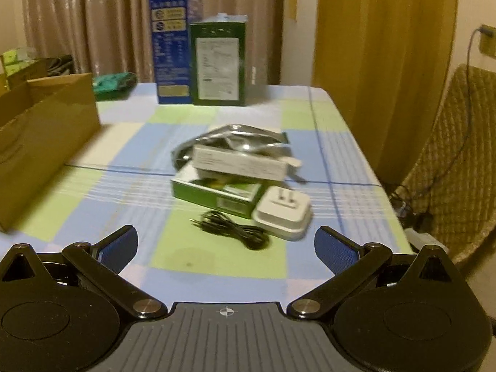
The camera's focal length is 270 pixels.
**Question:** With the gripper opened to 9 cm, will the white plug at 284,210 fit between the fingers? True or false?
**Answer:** true

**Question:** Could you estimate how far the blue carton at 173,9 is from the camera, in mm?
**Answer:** 521

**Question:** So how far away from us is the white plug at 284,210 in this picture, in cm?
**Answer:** 30.6

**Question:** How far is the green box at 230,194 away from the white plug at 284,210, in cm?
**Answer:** 7.0

